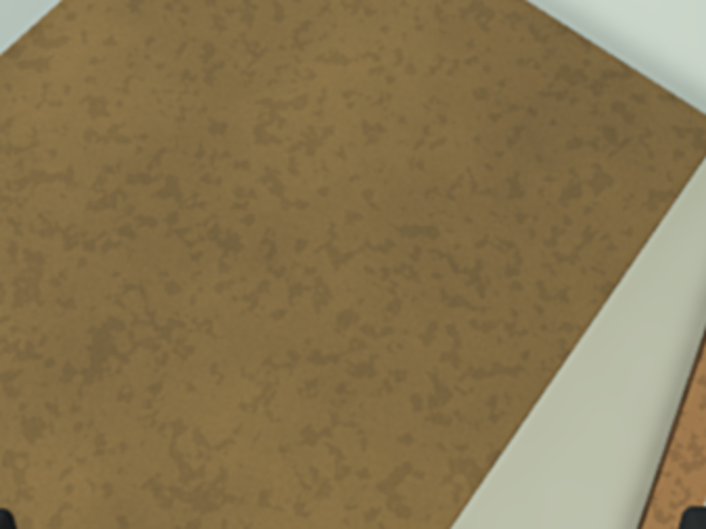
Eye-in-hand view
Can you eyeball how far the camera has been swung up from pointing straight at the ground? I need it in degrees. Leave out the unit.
12
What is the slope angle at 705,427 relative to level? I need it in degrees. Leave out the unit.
0
